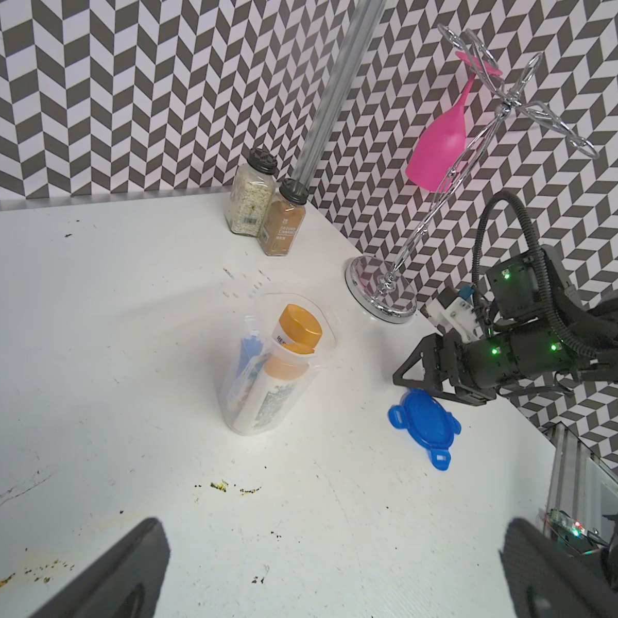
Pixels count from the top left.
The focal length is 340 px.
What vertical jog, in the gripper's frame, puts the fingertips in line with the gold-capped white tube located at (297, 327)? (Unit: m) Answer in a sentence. The gripper's vertical error to the gold-capped white tube located at (297, 327), expressed in its own frame, is 0.046 m down.
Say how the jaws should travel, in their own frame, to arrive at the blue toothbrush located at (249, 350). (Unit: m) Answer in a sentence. Measured from the fingertips in the tool frame, the blue toothbrush located at (249, 350) lies 0.059 m to the left, 0.060 m down and 0.195 m forward.
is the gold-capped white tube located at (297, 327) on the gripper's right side Nope
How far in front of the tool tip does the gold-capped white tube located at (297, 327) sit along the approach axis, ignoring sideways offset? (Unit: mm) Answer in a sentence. Depth-wise, along the approach, the gold-capped white tube located at (297, 327) lies in front of the fingers by 208 mm.
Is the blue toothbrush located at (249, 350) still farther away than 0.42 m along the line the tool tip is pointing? Nope
